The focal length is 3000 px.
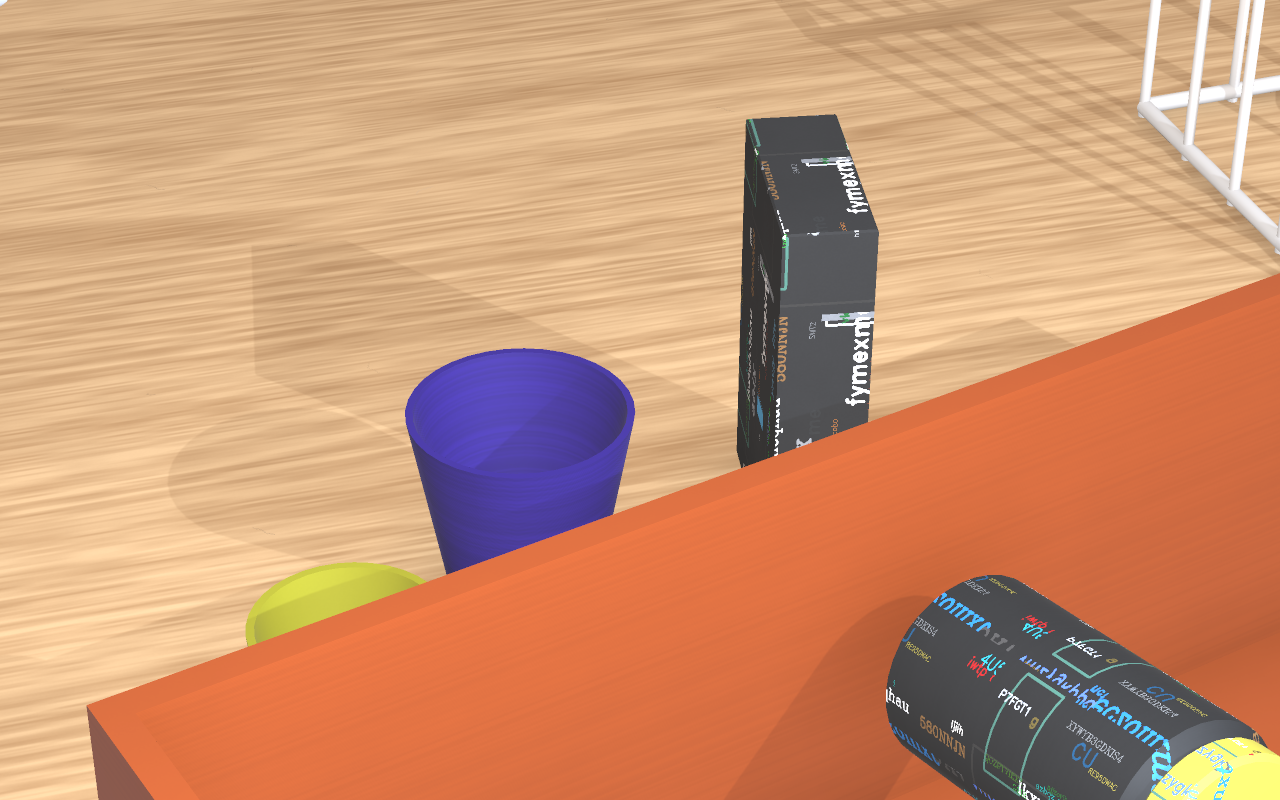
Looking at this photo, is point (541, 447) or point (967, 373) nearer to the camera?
point (541, 447)

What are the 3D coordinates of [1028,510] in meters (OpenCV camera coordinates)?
(0.138, 0.039, 1.065)

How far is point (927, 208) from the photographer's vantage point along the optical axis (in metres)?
1.465

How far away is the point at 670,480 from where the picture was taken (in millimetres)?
1276

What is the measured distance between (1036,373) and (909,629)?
0.100 meters

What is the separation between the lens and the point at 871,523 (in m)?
1.022

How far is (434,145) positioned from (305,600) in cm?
49.7

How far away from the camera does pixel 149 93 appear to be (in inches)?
61.35

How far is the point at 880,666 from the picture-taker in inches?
41.85

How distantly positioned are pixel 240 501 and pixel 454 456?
10.3cm

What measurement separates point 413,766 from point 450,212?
21.32 inches

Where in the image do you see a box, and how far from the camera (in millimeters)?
[803, 287], 1140 millimeters

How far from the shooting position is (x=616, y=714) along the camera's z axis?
1000 mm

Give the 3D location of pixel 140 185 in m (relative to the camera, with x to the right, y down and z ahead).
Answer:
(-0.246, -0.106, 1.480)

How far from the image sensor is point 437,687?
0.948m

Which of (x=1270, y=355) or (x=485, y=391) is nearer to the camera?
(x=1270, y=355)

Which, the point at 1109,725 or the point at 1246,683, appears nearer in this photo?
the point at 1109,725

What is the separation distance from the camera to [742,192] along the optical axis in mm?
1477
